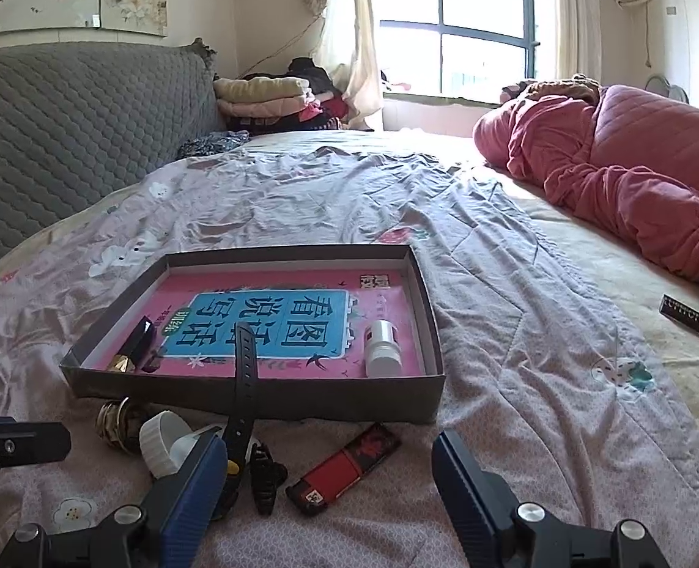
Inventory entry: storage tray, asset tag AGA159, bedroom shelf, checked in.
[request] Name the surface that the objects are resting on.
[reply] a bed with a patterned cover
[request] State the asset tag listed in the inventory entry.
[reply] AGA159
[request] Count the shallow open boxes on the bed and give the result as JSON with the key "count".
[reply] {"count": 1}
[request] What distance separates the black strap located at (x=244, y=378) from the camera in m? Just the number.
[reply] 0.215
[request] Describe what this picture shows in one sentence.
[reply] A shallow open box holding a small white bottle and a dark object sits on a bed, with a black strap, a red and black item and other small things in front of it, and gripper jaws at the bottom edge.
